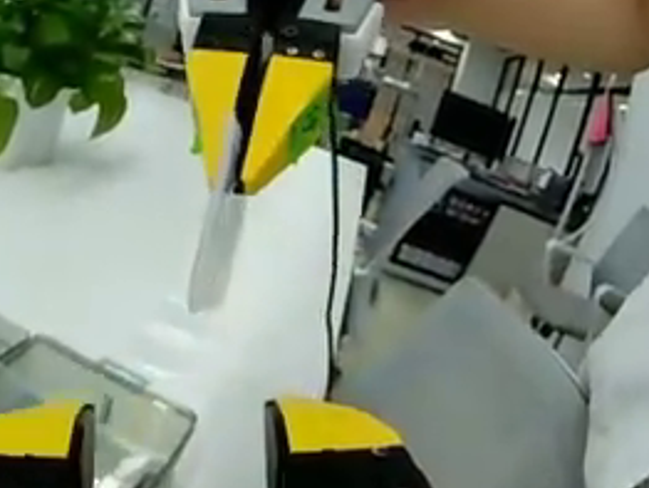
Tell me which of point (164,370) and point (157,281) is more distant from the lens.
=> point (157,281)
Could you check which is nearer to the camera, point (533,105) or point (305,95)?
=> point (305,95)
Depth estimate for point (531,357), please. Round it.
=> about 30 cm
Along the viewing direction, how far away is point (127,362)? Round it.
=> about 38 cm
the depth at point (464,283)? Round it.
=> about 40 cm
How distant is point (127,362) from point (157,281)? Round it.
=> about 15 cm
Please determine how far apart point (533,105) and point (305,95) are. Round it.
=> about 552 cm
